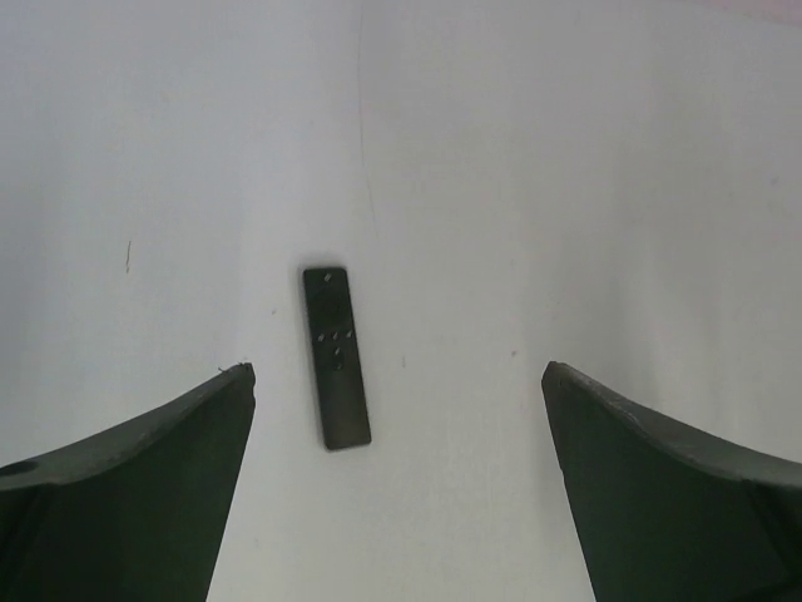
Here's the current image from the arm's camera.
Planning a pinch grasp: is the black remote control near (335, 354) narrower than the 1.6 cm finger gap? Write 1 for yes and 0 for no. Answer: 0
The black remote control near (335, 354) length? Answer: 14.8 cm
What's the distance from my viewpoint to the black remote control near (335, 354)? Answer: 40.0 cm
